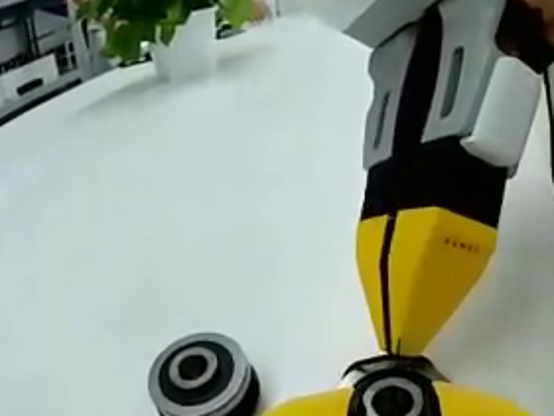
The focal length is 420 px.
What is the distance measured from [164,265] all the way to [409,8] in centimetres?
19.3

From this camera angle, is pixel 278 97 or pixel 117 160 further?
pixel 278 97

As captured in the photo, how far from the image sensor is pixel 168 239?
0.27m

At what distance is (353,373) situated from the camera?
0.438ft

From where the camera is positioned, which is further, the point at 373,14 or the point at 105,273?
the point at 105,273

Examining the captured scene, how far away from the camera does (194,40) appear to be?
0.77 m

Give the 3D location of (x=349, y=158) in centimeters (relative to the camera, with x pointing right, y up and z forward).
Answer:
(5.7, 3.9, 32.2)

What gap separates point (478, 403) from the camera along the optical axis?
0.09m

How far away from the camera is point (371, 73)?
182 mm

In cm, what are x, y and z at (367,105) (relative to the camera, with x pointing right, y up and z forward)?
(9.5, 11.1, 43.5)

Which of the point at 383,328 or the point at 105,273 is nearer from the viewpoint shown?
the point at 383,328

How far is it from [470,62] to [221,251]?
17.7 centimetres

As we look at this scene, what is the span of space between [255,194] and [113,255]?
111 millimetres

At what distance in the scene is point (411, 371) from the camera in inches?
4.96

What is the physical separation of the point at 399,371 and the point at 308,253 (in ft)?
0.35

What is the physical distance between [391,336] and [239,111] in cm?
42.2

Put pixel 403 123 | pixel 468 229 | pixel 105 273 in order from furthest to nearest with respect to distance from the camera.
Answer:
pixel 105 273 → pixel 403 123 → pixel 468 229

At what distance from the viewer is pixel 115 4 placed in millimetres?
691

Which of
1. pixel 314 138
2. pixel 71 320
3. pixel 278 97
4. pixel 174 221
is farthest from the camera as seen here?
pixel 278 97

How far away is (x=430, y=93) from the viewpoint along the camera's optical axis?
0.15 meters

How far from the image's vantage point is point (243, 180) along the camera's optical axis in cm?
32.5

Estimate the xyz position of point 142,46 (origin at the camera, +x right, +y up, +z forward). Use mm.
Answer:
(-284, 305, 758)

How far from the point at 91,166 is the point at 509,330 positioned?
0.45m
